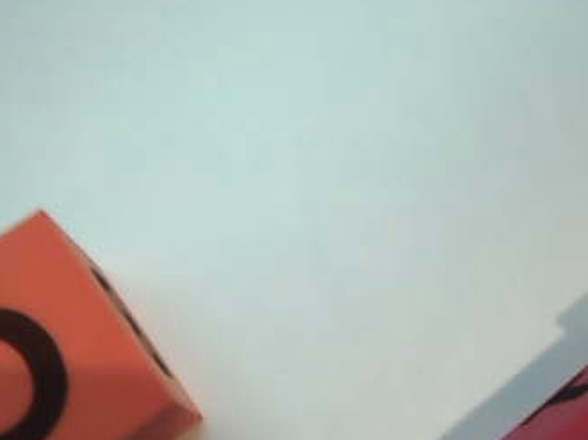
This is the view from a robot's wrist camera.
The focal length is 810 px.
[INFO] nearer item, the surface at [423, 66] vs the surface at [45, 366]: surface at [45, 366]
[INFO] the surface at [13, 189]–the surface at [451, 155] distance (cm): 12.3
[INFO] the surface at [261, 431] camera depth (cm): 20.4
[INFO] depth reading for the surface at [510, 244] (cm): 21.9
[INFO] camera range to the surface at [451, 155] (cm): 22.8
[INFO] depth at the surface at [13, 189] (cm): 22.5
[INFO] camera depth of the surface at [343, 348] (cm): 21.0
